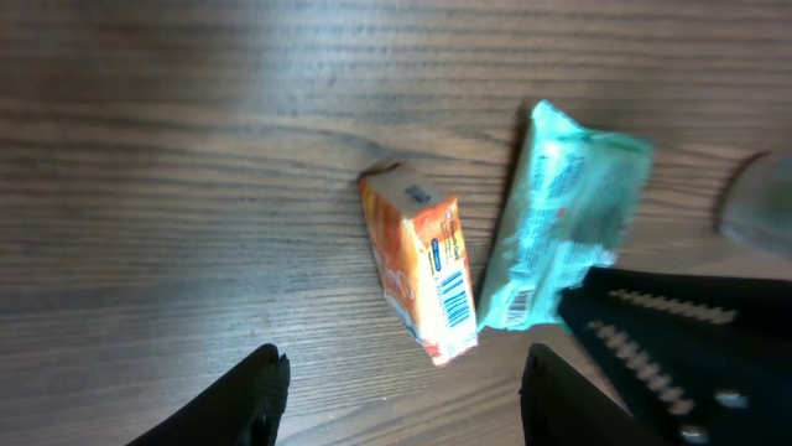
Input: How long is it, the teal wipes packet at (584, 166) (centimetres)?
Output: 11.3 cm
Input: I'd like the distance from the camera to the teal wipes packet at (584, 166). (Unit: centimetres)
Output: 19.4 cm
